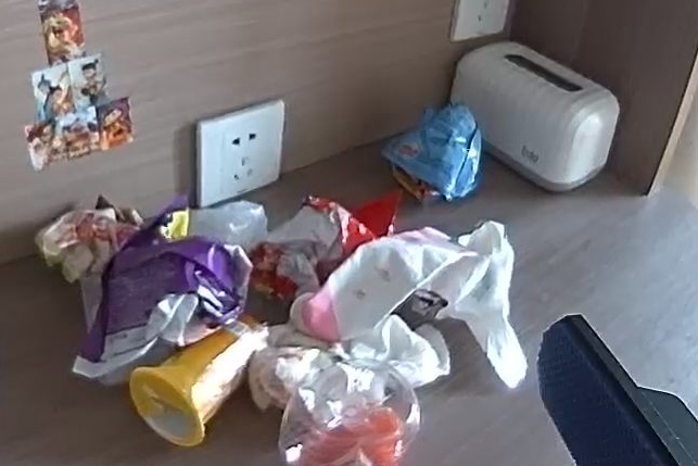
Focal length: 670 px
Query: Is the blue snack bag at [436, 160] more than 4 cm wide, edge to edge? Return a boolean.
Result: True
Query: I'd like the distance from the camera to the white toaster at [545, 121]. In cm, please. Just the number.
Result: 61.1
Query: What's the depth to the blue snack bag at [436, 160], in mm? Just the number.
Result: 586
